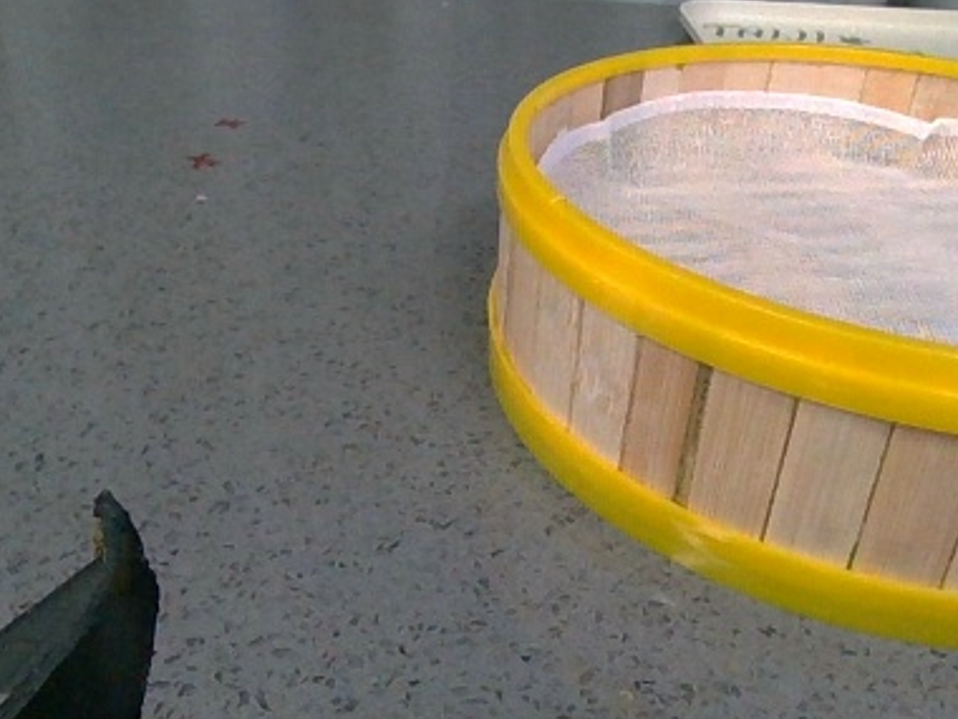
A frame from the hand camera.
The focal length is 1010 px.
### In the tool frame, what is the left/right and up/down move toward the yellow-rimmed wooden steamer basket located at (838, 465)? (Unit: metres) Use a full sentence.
Move the gripper 0.061 metres to the right and 0.045 metres down.

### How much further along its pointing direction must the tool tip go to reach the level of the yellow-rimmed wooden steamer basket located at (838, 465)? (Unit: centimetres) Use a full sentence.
Measured along the approach axis, the fingertips are short of the yellow-rimmed wooden steamer basket located at (838, 465) by 8.1 centimetres.

